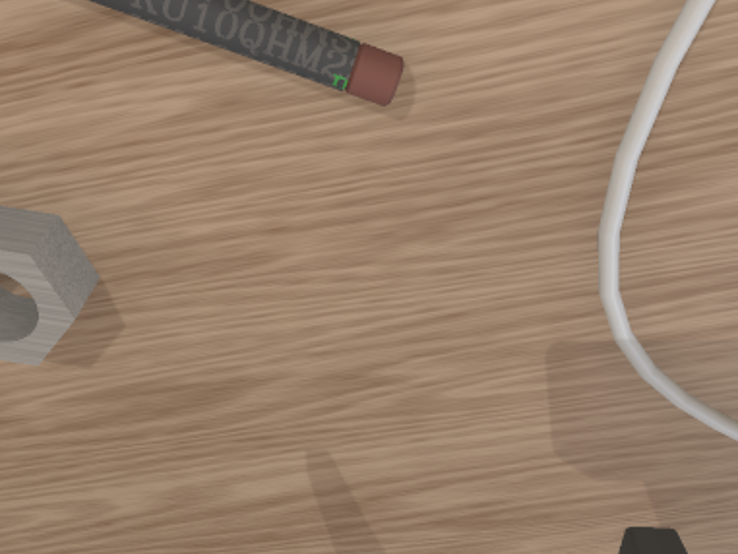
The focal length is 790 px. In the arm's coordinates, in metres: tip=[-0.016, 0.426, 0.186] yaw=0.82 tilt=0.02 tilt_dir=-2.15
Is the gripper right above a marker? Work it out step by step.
Marker: pixel (173, 0)
Where the gripper would land: (353, 163)
Error right in the picture ≈ -0.040 m
Error up in the picture ≈ 0.045 m
Picture right, in the arm's axes = (cos(yaw), sin(yaw)) = (cos(0.82), sin(0.82)) = (0.682, 0.731)
Picture up, in the arm's axes = (-sin(yaw), cos(yaw)) = (-0.731, 0.682)
Move = error right × picture right + error up × picture up = -0.040 × (0.682, 0.731) + 0.045 × (-0.731, 0.682) = (-0.060, 0.001) m
Goal = tip + move = (-0.016, 0.426) + (-0.060, 0.001) = (-0.076, 0.427) m
Length of the move = √((-0.060)² + 0.001²) = 0.060 m
Lined up (within 0.02 m)? 0.060 ≥ 0.02, so no
